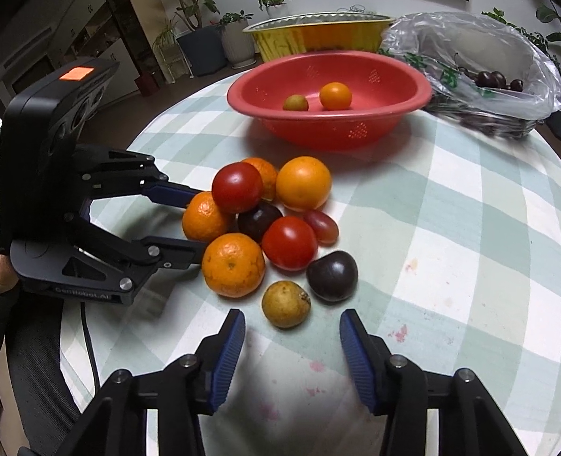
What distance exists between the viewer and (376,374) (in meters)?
0.067

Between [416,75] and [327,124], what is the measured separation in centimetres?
13.0

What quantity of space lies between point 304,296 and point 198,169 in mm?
182

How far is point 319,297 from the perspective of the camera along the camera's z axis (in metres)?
0.136

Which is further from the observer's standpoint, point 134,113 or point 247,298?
point 134,113

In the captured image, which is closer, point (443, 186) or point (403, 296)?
point (403, 296)

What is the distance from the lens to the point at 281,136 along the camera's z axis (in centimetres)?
20.9

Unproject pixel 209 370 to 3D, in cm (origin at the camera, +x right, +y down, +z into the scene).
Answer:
(-2.6, 4.9, 7.1)

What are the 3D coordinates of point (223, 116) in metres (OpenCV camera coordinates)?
(-0.077, -0.153, 0.300)

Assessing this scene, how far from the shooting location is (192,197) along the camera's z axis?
0.586ft

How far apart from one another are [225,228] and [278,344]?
0.080 meters

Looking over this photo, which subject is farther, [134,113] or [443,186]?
[134,113]

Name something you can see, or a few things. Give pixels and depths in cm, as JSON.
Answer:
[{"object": "small green-brown fruit", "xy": [286, 304], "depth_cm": 11.5}, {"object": "green-and-white checked cloth", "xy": [468, 217], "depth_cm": 14.4}]

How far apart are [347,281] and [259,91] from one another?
22.8 cm

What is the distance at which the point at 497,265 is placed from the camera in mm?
117

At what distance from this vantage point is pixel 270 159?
0.220 meters

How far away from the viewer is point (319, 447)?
0.280ft

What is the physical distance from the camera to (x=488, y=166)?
0.168m
